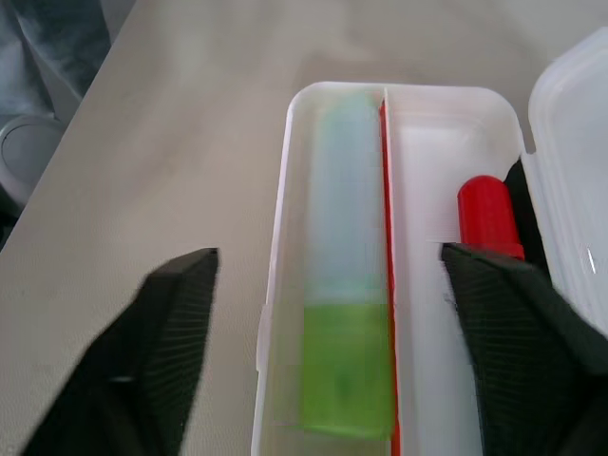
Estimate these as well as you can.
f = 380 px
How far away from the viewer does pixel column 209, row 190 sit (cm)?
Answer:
15.7 cm
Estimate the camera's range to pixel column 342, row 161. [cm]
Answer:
15.2 cm
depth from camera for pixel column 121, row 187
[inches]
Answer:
6.4 in
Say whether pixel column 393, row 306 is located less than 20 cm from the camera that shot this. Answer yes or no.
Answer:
yes
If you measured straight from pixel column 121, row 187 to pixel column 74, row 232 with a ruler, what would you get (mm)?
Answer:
26 mm
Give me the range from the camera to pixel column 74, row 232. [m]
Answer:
0.152 m
